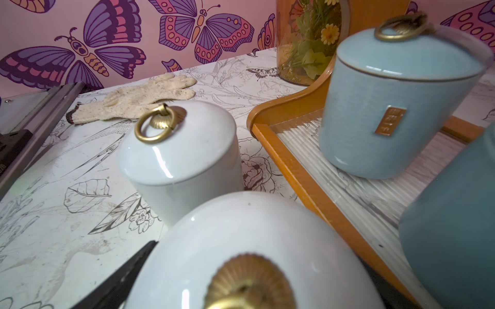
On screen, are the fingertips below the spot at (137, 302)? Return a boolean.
false
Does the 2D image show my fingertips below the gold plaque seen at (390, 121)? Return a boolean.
true
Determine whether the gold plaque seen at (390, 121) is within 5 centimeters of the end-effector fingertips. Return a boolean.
false
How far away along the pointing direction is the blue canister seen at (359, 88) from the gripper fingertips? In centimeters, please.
about 5.8 centimeters
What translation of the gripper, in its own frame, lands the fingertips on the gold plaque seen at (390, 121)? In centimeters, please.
right 9.3 centimeters / up 5.5 centimeters / forward 4.5 centimeters
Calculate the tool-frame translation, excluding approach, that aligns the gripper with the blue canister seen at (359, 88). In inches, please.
right 3.0 inches / up 2.8 inches
